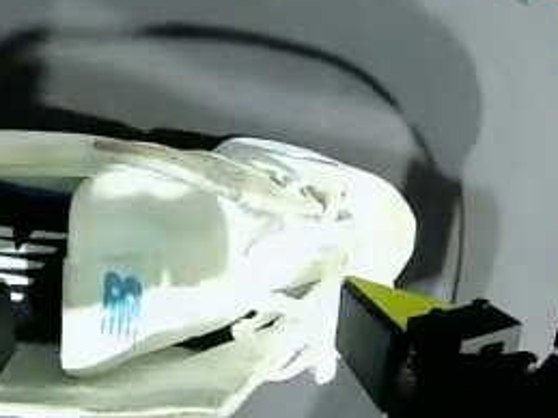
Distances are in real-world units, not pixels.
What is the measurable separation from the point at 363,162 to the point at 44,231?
22.0cm

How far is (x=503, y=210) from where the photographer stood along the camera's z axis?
0.485 meters

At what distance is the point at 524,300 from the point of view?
58.2cm

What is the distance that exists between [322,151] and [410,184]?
10.4cm

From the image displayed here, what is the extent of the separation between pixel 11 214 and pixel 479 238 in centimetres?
43.3

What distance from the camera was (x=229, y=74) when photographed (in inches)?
9.33

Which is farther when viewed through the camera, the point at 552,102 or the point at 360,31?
the point at 552,102

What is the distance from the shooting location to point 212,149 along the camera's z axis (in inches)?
9.26

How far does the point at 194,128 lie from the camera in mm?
228

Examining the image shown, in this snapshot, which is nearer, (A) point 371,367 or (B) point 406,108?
(A) point 371,367

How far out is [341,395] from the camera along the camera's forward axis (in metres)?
0.333

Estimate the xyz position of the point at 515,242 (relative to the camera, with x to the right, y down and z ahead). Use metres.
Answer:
(0.302, 0.054, 0.525)

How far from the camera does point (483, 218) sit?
45.1 cm

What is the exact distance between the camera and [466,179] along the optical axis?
0.416m

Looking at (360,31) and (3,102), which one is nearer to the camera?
(3,102)

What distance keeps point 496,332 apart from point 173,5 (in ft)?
0.681

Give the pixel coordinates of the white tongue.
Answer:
[121, 287]

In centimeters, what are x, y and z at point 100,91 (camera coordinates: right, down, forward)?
(-8.2, -5.3, 19.4)
